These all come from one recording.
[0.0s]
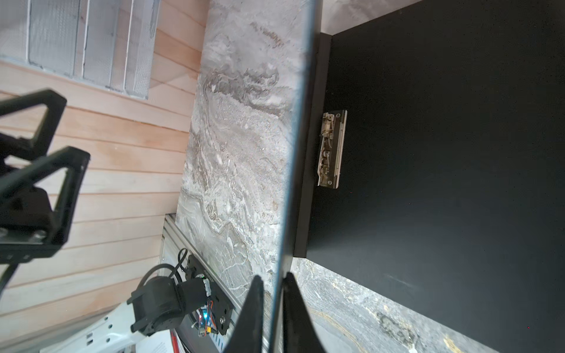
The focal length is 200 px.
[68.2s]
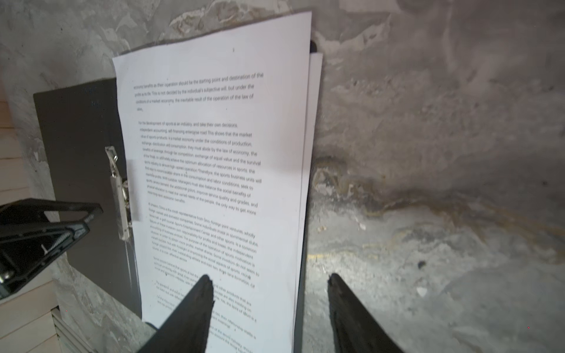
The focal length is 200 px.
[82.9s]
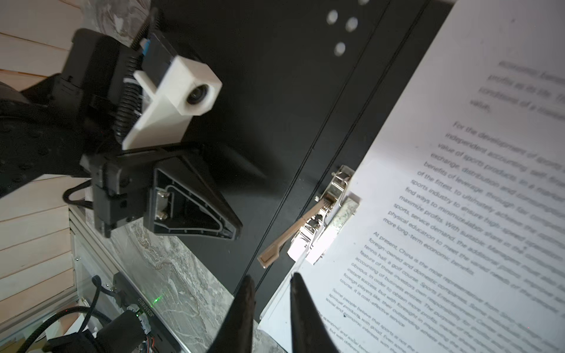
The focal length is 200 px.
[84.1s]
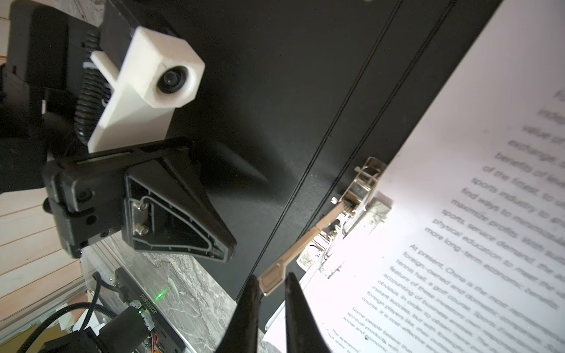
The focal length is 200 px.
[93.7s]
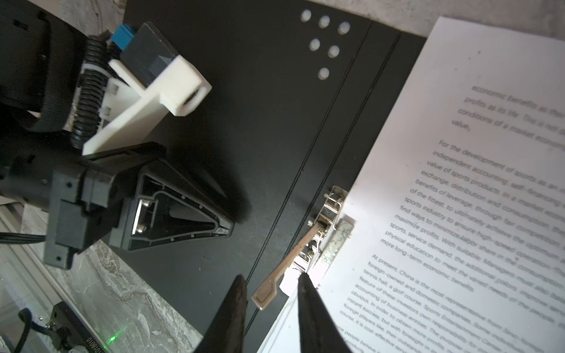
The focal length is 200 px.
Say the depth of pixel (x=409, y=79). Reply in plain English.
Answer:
From where the picture was taken, pixel (x=409, y=79) is about 12.9cm away.
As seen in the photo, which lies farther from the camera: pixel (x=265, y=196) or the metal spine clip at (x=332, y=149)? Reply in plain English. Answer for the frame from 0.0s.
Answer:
Between pixel (x=265, y=196) and the metal spine clip at (x=332, y=149), the object deeper in the scene is pixel (x=265, y=196).
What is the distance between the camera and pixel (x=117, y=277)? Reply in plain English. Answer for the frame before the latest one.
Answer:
Pixel (x=117, y=277) sits 39.0cm from the camera.
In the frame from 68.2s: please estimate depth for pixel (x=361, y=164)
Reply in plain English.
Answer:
Pixel (x=361, y=164) sits 12.0cm from the camera.
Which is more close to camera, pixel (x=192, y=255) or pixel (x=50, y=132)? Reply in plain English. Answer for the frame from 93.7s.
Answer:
The nearer to the camera, of pixel (x=192, y=255) and pixel (x=50, y=132), is pixel (x=50, y=132).
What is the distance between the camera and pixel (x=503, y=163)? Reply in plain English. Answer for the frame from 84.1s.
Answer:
Looking through the camera, pixel (x=503, y=163) is about 8.7cm away.
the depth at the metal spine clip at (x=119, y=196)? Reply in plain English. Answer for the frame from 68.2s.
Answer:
The z-distance from the camera to the metal spine clip at (x=119, y=196) is 24.6cm.
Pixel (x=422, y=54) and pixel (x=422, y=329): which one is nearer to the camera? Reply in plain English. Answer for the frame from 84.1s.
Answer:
Looking at pixel (x=422, y=54) and pixel (x=422, y=329), what sits nearer the lens is pixel (x=422, y=54).
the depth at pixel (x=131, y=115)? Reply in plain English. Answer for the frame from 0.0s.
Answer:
Seen from the camera, pixel (x=131, y=115) lies at a depth of 54.8cm.
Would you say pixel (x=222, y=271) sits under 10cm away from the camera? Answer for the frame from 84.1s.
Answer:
No.
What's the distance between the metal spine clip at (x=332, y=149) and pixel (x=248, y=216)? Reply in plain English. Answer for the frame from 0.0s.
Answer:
In the real scene, the metal spine clip at (x=332, y=149) and pixel (x=248, y=216) are separated by 20.5cm, point to point.
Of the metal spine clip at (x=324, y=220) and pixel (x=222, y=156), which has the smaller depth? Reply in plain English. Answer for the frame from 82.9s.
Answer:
Of the metal spine clip at (x=324, y=220) and pixel (x=222, y=156), the one in front from the camera's view is the metal spine clip at (x=324, y=220).
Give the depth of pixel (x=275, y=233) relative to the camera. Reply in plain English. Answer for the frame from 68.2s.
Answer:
The range from the camera to pixel (x=275, y=233) is 15.4cm.
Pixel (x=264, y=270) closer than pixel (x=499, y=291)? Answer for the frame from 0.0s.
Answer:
No.
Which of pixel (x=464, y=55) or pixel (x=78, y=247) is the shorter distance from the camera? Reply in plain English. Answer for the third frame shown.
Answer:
Comparing pixel (x=464, y=55) and pixel (x=78, y=247), the smaller distance from the camera belongs to pixel (x=464, y=55).
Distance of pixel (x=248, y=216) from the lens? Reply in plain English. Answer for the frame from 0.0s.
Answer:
The camera's distance to pixel (x=248, y=216) comes out to 38.9cm.
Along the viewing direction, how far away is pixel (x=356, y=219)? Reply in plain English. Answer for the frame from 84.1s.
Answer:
Seen from the camera, pixel (x=356, y=219) lies at a depth of 12.8cm.
